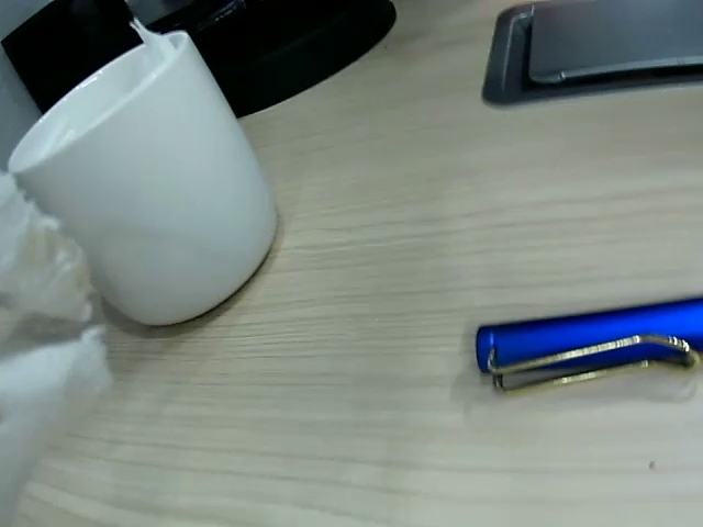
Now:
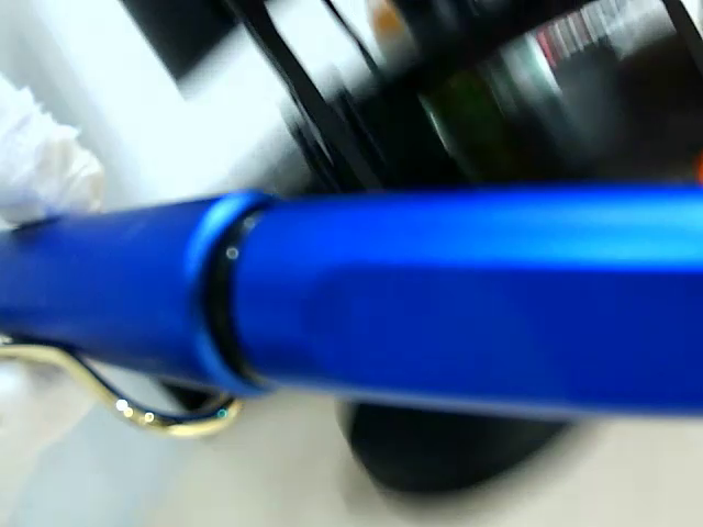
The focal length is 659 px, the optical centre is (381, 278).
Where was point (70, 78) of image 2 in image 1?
out of view
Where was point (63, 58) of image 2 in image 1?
out of view
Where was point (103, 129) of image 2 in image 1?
out of view
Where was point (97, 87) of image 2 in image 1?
out of view
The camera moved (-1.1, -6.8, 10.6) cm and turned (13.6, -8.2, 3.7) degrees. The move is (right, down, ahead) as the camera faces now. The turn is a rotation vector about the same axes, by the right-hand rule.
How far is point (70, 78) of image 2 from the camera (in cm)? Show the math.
Same point in image 1: out of view, so can't triangulate
Depth by eye ~ 33.9 cm
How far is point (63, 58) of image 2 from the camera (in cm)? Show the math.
Same point in image 1: out of view, so can't triangulate
Depth by eye ~ 33.4 cm
